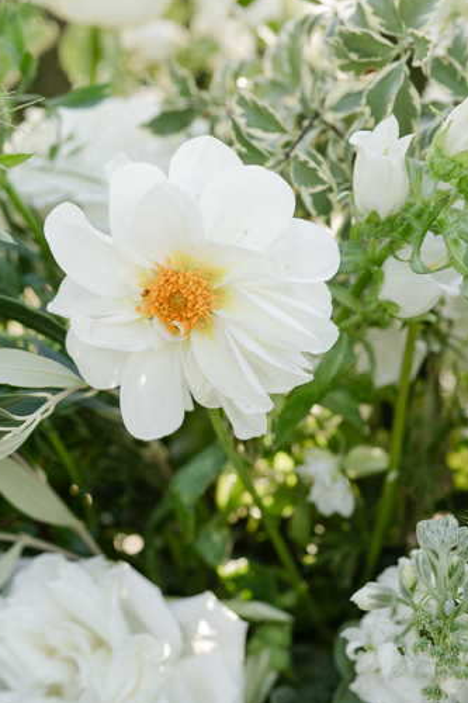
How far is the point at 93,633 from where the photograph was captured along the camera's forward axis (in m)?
0.47

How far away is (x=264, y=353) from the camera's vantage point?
372 mm

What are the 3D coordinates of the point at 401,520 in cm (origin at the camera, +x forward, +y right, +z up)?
(57, 8, -8)

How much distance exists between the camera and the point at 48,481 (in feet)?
1.70

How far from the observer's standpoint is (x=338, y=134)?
1.61 feet

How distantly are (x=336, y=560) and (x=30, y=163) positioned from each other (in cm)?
22

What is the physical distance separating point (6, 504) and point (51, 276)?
0.10 meters

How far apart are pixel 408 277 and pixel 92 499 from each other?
203 millimetres

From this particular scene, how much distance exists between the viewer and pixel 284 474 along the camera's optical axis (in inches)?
20.7

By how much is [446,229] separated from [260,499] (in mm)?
164

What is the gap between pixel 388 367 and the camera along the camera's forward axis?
1.69 ft

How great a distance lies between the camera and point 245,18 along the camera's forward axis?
0.68 m

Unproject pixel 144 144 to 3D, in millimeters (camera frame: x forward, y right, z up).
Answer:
(571, -42, 96)

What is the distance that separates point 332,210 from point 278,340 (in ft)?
0.39

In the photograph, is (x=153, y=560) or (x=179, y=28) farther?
(x=179, y=28)

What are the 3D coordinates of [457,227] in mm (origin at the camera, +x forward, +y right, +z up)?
(377, 67, 37)

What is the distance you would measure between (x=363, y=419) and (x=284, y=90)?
0.14m

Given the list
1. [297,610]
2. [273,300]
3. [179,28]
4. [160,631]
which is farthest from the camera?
[179,28]

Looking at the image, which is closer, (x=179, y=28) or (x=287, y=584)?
(x=287, y=584)

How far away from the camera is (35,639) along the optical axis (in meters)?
0.47

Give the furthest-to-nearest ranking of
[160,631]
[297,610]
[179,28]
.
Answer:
[179,28] → [297,610] → [160,631]

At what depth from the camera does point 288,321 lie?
0.37 meters

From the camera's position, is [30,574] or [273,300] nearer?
[273,300]
